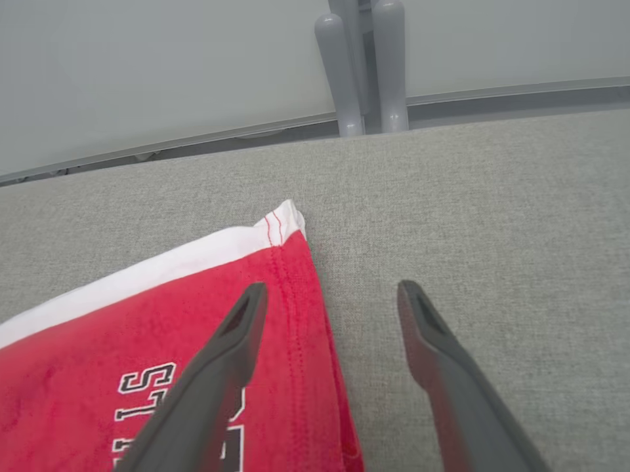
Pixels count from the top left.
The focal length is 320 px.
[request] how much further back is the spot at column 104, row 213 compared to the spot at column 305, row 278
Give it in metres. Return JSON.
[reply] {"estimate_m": 0.067}
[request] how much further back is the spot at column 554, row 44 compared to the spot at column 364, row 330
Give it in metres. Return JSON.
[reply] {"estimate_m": 0.269}
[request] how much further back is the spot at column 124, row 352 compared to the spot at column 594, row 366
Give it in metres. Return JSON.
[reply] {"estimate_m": 0.028}
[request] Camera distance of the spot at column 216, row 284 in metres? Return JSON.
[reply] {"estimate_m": 0.157}
